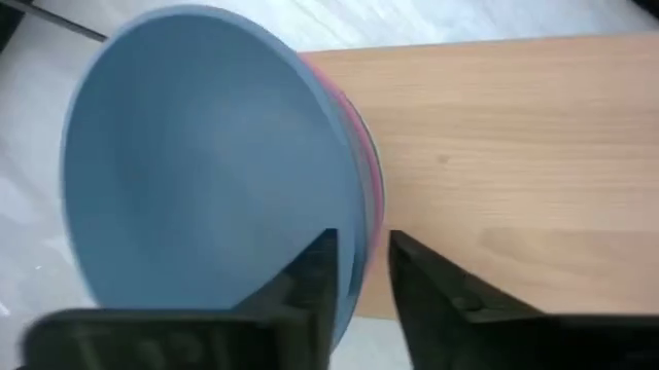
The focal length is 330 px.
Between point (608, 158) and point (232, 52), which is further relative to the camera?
point (608, 158)

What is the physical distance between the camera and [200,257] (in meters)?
0.184

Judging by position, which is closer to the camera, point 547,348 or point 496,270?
point 547,348

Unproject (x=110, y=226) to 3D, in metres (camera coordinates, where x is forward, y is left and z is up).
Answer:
(0.169, 0.113, -0.020)

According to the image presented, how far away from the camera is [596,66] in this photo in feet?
0.673

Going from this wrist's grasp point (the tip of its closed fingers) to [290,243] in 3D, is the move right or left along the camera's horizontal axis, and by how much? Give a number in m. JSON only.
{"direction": "left", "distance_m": 0.032}

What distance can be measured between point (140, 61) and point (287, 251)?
114mm

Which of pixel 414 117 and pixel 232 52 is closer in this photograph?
pixel 232 52

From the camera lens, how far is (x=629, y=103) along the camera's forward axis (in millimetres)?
201

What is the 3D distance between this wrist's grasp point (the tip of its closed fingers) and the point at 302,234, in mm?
70

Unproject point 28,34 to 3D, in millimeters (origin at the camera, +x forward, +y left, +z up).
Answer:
(362, 332, 167)

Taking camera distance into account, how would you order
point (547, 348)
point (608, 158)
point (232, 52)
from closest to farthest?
point (547, 348) → point (232, 52) → point (608, 158)

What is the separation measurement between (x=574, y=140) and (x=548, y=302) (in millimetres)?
107

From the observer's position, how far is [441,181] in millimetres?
233

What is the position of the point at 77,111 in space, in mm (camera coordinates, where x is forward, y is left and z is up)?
(150, 116, 34)

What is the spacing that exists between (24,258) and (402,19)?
18.56 inches

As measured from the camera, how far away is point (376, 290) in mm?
247

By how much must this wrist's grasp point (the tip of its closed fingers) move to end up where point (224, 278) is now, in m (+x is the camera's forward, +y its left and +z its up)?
(0.071, 0.068, -0.031)

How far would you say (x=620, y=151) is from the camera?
20.2cm

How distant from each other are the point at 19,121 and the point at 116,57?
13.44 inches

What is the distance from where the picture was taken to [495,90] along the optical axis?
221 millimetres

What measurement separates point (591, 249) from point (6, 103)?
0.568 m

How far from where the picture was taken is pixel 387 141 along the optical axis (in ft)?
0.787

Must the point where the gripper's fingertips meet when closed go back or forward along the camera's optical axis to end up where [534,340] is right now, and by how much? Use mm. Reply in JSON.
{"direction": "back", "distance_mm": 68}

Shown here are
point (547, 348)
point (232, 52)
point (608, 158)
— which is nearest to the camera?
point (547, 348)

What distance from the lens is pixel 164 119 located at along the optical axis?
17.4 cm
